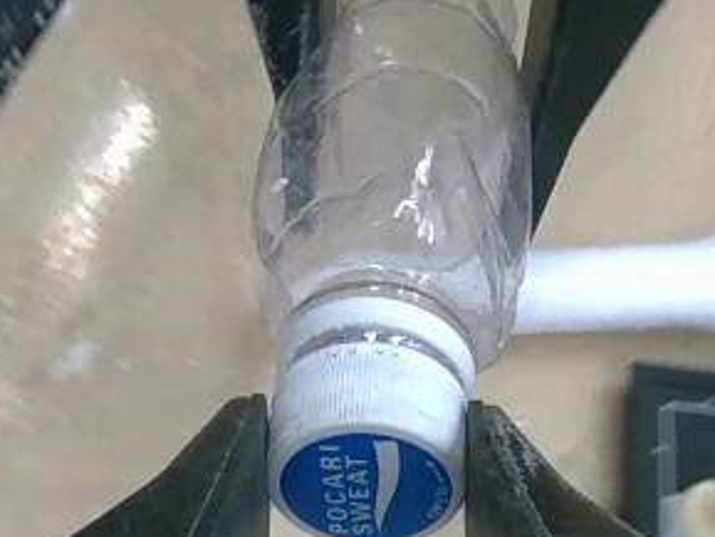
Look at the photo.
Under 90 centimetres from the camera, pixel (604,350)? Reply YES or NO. YES
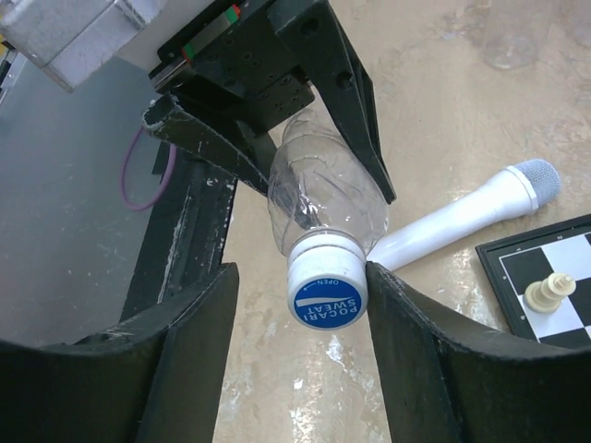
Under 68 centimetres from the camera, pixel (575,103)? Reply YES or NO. YES
